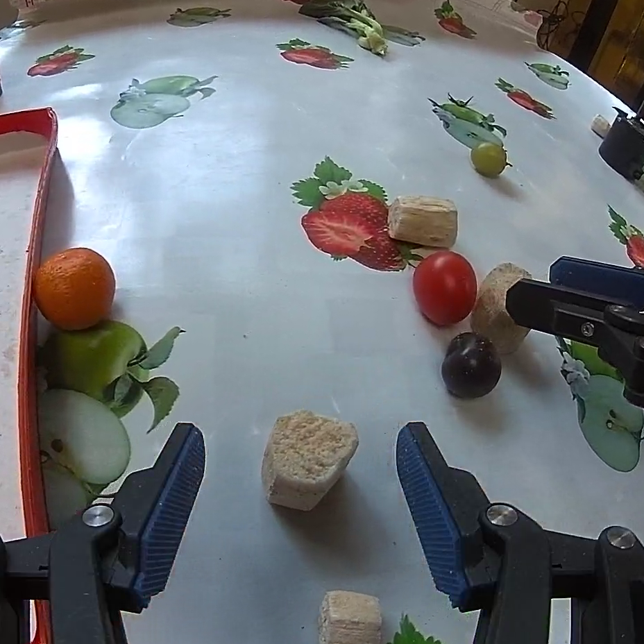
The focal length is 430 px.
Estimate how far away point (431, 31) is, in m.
0.523
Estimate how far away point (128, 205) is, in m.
0.219
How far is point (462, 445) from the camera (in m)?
0.166
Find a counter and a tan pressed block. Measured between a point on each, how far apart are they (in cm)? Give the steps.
Counter: at (250, 158), depth ≈ 25.5 cm
Tan pressed block: at (309, 457), depth ≈ 12.6 cm
Difference across the image ≈ 14.8 cm
Depth difference = 25.5 − 12.6 = 12.9 cm
Total distance = √(difference across the image² + depth difference²) = √(14.8² + 12.9²) = 19.6 cm
